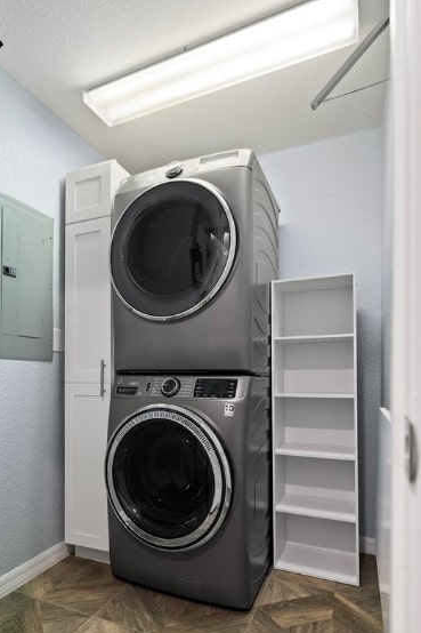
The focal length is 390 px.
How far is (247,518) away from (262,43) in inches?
78.3

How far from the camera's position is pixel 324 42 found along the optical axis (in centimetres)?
180

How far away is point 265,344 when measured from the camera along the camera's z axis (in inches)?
76.9

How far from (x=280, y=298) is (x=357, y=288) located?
520mm

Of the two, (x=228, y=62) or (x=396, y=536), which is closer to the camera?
(x=396, y=536)

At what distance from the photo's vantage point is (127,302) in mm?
1776

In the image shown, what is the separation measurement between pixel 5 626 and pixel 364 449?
1964 mm

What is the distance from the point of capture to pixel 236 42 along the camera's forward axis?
71.9 inches

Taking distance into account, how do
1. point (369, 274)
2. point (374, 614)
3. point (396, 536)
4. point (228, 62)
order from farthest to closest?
1. point (369, 274)
2. point (228, 62)
3. point (374, 614)
4. point (396, 536)

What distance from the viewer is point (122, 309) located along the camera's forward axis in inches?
71.0

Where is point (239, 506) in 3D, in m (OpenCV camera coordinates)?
(0.11, 0.76, 1.47)

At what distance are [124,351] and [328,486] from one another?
1346 millimetres

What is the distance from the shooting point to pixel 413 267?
0.42m

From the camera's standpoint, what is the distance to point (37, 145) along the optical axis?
6.92 ft

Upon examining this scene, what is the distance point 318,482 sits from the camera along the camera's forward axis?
2.10 m

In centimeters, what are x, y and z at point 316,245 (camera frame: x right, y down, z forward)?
(65, -42, 251)

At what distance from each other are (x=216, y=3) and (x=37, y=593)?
2607 mm

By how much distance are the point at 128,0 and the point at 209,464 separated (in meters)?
1.86

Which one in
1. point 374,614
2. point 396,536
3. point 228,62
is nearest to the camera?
point 396,536

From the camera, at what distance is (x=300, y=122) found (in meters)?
2.40

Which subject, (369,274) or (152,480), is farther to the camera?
(369,274)

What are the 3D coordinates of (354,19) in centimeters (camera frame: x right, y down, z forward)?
(55, -113, 170)

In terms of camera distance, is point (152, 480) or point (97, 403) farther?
point (97, 403)
